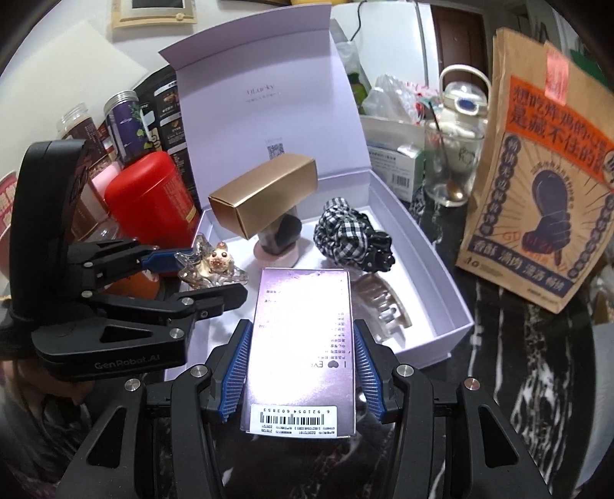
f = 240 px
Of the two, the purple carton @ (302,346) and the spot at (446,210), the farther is the spot at (446,210).
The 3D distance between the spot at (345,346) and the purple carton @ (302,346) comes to 2.0 centimetres.
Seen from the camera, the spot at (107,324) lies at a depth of 7.9 centimetres.
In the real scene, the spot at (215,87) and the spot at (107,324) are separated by 30.0 centimetres, point to point.
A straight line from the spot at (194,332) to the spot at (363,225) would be 17.5 centimetres long.
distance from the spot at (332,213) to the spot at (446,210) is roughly 21.9 centimetres
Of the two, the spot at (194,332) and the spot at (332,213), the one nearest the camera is the spot at (332,213).
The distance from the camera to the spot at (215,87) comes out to 23.2 centimetres.
